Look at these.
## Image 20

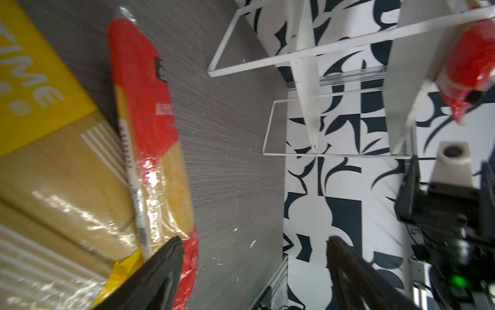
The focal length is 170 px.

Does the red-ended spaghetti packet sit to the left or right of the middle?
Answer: Left
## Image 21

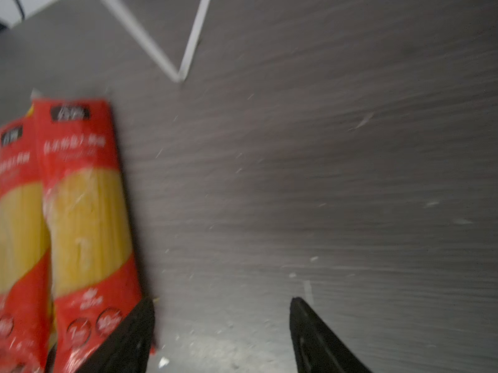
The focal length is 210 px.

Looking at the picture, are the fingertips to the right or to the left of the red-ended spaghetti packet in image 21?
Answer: Right
